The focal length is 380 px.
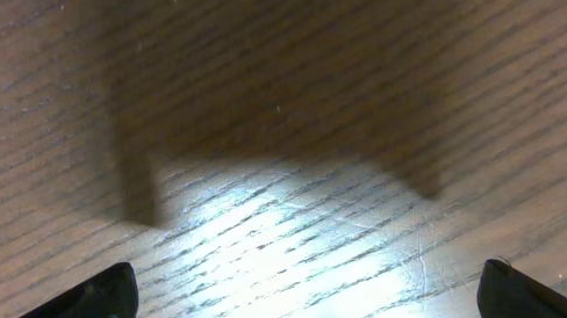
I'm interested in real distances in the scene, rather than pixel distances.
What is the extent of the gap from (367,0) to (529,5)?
4.4cm

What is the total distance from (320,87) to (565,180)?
0.082m

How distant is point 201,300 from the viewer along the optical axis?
12.4 cm

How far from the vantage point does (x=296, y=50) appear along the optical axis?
0.102 metres

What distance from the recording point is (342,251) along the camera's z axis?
119 millimetres

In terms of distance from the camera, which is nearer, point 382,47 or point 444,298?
point 382,47

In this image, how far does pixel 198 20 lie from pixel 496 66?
0.273ft

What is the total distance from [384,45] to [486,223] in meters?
0.065

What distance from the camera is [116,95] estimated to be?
0.106m

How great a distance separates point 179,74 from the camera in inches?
4.09

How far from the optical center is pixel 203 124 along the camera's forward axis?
0.108 meters

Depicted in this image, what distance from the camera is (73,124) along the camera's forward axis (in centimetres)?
10.8

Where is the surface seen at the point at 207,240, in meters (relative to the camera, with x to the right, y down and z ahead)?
(-0.023, 0.025, 0.118)

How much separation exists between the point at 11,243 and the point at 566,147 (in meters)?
0.171

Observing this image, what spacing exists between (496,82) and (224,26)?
0.078 metres

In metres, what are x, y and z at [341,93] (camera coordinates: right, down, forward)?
(0.016, -0.018, 0.105)

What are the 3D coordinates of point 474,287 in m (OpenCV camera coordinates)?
(0.064, 0.043, 0.122)

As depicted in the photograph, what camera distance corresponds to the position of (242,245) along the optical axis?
0.388 feet

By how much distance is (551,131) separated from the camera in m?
0.107

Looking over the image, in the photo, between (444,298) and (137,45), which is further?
(444,298)
